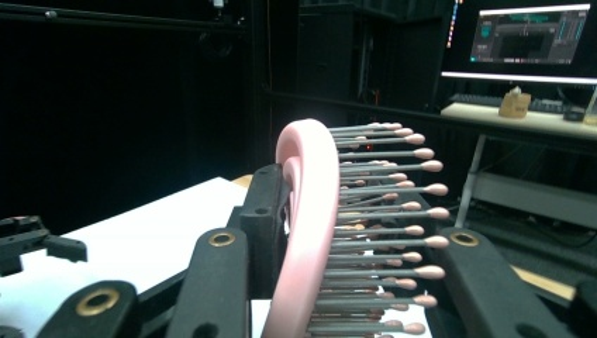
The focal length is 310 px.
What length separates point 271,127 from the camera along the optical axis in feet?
5.34

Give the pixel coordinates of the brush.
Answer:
[310, 233]

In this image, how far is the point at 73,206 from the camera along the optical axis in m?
1.10

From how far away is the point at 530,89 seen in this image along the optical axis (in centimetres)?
135.4

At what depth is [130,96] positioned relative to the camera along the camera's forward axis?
1.15m

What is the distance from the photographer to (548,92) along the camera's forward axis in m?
1.32

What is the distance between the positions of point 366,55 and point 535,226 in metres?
1.46

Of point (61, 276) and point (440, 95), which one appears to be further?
point (440, 95)

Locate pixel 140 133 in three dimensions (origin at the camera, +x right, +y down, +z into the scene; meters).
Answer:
(-0.630, -0.143, 1.219)

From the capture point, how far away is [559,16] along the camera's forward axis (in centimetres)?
120.8

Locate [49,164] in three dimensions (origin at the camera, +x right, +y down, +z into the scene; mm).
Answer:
(-821, -16, 1006)

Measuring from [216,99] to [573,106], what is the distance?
59.80 inches

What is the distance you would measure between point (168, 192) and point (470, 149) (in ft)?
5.29

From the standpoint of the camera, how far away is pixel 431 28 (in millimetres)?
1609

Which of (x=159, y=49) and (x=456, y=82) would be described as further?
(x=456, y=82)

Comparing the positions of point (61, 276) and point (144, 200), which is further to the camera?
point (144, 200)

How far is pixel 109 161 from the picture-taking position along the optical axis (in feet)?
3.78

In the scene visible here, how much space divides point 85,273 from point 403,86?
1888 mm
